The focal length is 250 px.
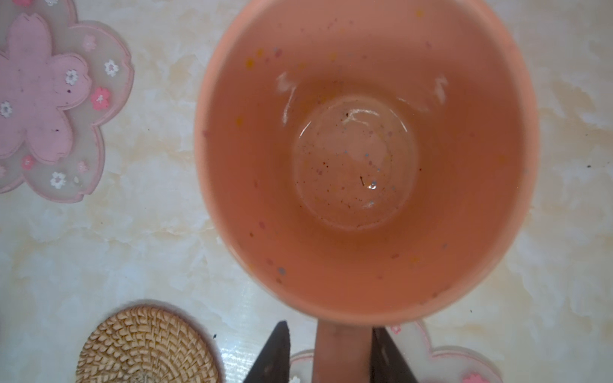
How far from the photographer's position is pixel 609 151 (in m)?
0.137

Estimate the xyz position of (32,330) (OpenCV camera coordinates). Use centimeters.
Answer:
(-20.5, 9.8, 21.1)

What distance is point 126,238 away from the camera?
194 mm

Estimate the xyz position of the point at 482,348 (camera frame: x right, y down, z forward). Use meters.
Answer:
(0.113, 0.095, 0.152)

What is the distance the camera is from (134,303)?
0.195 meters

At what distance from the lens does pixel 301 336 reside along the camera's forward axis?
0.569 feet

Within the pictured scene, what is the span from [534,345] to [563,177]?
0.101 meters

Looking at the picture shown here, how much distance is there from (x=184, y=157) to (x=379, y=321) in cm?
16.7

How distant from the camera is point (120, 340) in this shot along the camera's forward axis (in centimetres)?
19.3

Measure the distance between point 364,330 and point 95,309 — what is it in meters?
0.215

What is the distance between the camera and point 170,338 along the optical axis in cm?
18.6

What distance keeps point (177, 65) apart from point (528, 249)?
10.14 inches

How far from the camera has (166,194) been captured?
0.616 ft

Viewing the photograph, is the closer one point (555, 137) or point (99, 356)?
point (555, 137)

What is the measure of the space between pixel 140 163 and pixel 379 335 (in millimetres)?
189

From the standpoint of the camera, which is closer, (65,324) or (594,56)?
(594,56)

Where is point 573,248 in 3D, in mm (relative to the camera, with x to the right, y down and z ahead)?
(165, 33, 142)

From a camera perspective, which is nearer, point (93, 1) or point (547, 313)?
point (547, 313)

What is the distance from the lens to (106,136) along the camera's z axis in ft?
0.636

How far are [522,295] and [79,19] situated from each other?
0.347 metres

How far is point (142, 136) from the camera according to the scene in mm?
189
